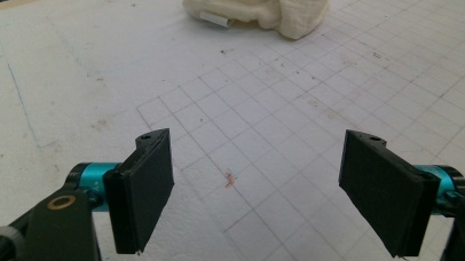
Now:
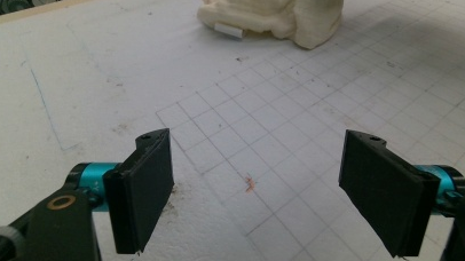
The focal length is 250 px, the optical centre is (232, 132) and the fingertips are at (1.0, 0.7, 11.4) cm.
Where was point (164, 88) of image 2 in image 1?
[146, 82]
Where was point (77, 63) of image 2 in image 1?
[56, 57]
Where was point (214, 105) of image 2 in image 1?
[196, 99]
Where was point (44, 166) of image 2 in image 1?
[19, 165]
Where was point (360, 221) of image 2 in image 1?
[340, 216]
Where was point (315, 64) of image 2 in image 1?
[300, 56]
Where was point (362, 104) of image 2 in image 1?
[346, 96]
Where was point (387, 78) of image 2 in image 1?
[373, 69]
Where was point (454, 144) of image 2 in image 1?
[436, 136]
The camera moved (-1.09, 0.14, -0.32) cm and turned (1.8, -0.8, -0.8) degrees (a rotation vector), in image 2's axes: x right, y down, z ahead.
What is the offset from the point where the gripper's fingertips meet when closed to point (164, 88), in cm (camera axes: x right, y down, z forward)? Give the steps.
In image 1: (146, 82)
Lens distortion: small
With the camera's turn undone = (146, 82) rotated by (-1.8, 0.8, 0.8) degrees = (151, 89)
Parallax in x = 151 - 164 = -13 px
Pixels from centre = 151 - 232 = -81 px
Depth = (focal length * move right - pixels from centre * move ahead) / parallax = (250 * (-1.09) - (-81) * (-0.32)) / (-13) = (-272.5 - 25.92) / (-13) = -298.42 / (-13) = 23.0 cm
Right of the camera = (x - centre x) * depth / focal length = (164 - 232) * 23.0 / 250 = -6.3 cm
Down from the camera = (y - centre y) * depth / focal length = (88 - 132) * 23.0 / 250 = -4.0 cm
Offset = (right, down, depth) - fingertips = (-6.3, -4.0, 23.0) - (1.0, 0.7, 11.4) = (-7.3, -4.7, 11.6) cm
Would closing now pinch that exact spot? no
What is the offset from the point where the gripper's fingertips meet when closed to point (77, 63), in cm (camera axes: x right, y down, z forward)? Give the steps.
In image 1: (56, 57)
Lens distortion: small
With the camera's turn undone = (56, 57) rotated by (-1.8, 0.8, 0.8) degrees = (64, 64)
Parallax in x = 64 - 77 = -13 px
Pixels from centre = 64 - 232 = -168 px
Depth = (focal length * move right - pixels from centre * move ahead) / parallax = (250 * (-1.09) - (-168) * (-0.32)) / (-13) = (-272.5 - 53.76) / (-13) = -326.26 / (-13) = 25.1 cm
Right of the camera: about -15.8 cm
Down from the camera: about -7.1 cm
Offset = (right, down, depth) - fingertips = (-15.8, -7.1, 25.1) - (1.0, 0.7, 11.4) = (-16.8, -7.8, 13.7) cm
Would closing now pinch that exact spot? no
